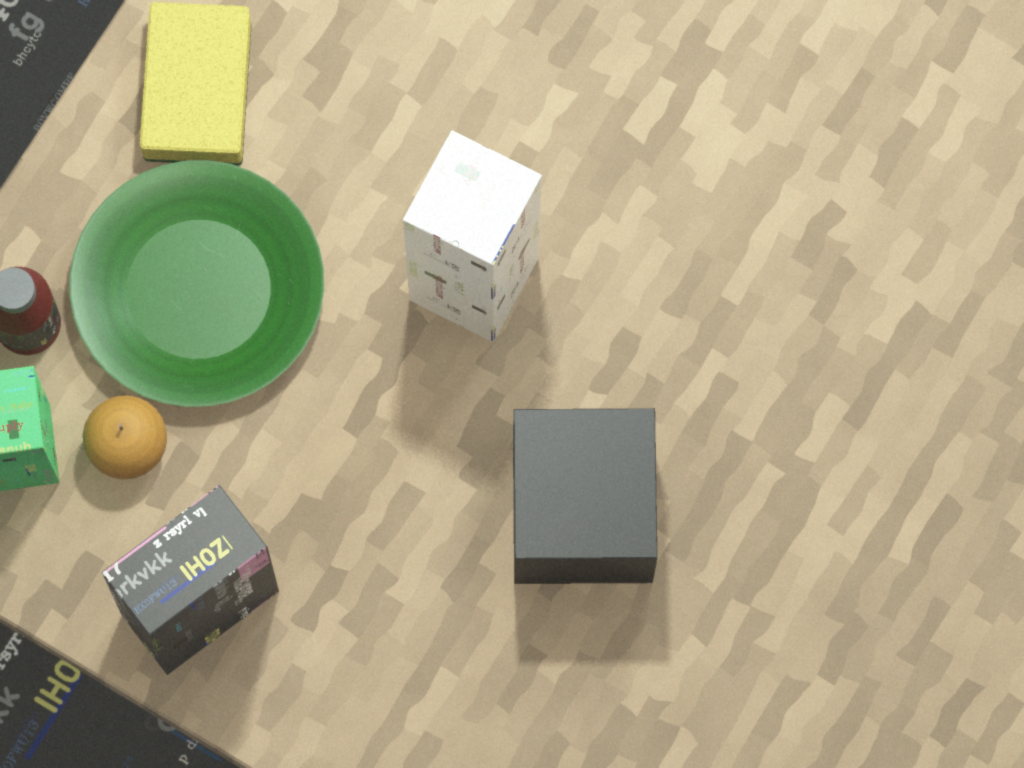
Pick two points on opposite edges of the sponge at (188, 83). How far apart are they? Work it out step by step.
Real span ≈ 7.5 cm
Opposite edges: (144, 80), (247, 87)
Apparent span = √((247 - 144)² + (87 - 80)²) = 103 px
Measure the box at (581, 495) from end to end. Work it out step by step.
Real span ≈ 10.0 cm
Opposite edges: (513, 496), (656, 495)
Apparent span = √((656 - 513)² + (496 - 495)²) = 143 px
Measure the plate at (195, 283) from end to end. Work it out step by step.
Real span ≈ 18.4 cm
Opposite edges: (69, 283), (323, 283)
Apparent span = 323 - 69 = 254 px
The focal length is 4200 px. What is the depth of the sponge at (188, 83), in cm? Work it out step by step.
Distance = focal length · real span / apparent span = 4200 · 7.5 / 103 = 305.8 cm
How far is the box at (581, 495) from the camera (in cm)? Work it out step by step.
Distance = focal length · real span / apparent span = 4200 · 10.0 / 143 = 293.7 cm
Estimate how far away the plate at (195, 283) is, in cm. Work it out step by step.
Distance = focal length · real span / apparent span = 4200 · 18.4 / 254 = 304.3 cm
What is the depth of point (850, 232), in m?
3.08
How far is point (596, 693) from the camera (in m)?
2.99
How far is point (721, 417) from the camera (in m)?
3.04
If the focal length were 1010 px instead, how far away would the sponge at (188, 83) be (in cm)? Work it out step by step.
Distance = focal length · real span / apparent span = 1010 · 7.5 / 103 = 73.5 cm
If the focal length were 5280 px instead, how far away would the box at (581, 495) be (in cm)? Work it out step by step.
Distance = focal length · real span / apparent span = 5280 · 10.0 / 143 = 369.2 cm
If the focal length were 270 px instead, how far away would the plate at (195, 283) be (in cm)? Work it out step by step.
Distance = focal length · real span / apparent span = 270 · 18.4 / 254 = 19.6 cm
